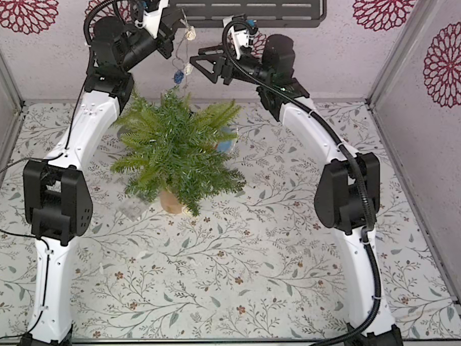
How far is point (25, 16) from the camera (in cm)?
104.1
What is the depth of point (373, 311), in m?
0.652
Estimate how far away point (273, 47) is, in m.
0.759
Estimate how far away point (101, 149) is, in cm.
111.6
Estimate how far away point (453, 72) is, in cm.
93.4
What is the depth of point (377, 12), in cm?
104.8
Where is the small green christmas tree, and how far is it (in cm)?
(174, 154), 75.1 cm
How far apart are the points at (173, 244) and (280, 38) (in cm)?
54.1
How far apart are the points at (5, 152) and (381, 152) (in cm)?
114.0
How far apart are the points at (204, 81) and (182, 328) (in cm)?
73.8
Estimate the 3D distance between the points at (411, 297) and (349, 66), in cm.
68.1
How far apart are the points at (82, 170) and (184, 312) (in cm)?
44.2
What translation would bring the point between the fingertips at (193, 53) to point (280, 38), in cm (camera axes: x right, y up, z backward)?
17.4, 0.8, 10.5
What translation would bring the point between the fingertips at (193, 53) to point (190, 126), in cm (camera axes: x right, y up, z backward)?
-1.1, -17.3, 12.5
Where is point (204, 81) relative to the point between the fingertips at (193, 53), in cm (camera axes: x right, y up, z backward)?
5.0, -1.0, -35.8
